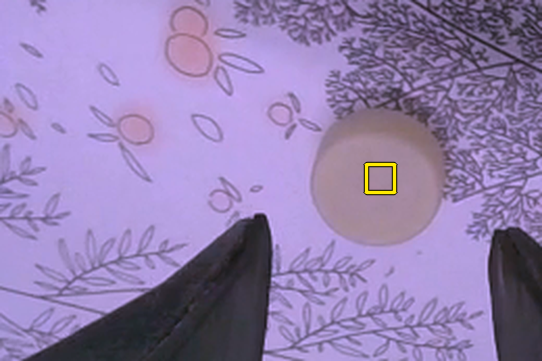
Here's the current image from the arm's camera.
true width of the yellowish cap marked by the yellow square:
3 cm
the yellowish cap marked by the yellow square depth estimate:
18 cm
